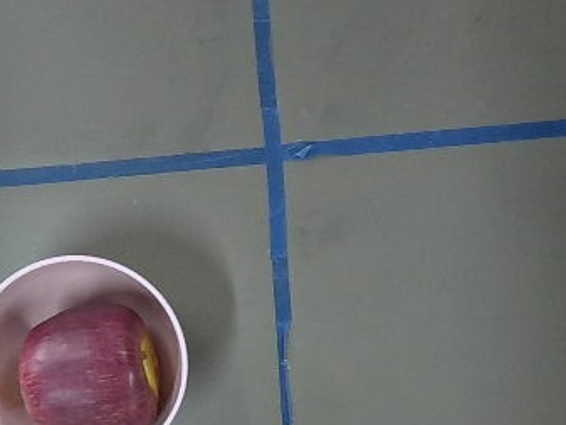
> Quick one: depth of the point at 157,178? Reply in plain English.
Around 18.1 in.
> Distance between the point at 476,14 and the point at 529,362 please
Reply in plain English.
The distance is about 8.3 in.
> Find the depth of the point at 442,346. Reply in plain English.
18.9 in, roughly.
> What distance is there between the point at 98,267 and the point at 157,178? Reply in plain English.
I'd say 2.5 in.
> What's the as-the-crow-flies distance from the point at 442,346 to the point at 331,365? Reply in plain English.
It comes to 2.7 in.
